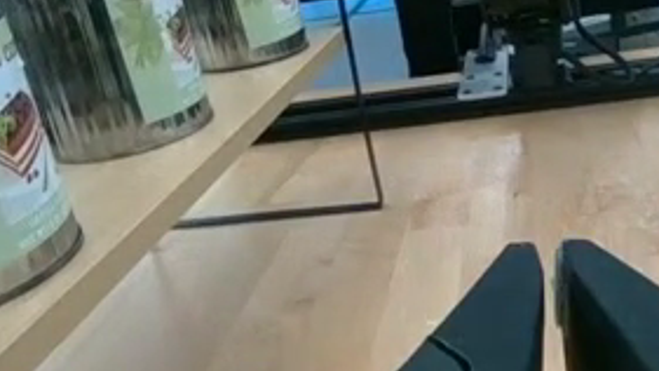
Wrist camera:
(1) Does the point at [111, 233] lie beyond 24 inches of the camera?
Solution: No.
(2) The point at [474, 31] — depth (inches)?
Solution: Roughly 42.5 inches.
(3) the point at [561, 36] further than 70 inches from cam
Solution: No.
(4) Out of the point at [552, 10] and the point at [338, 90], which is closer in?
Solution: The point at [552, 10].
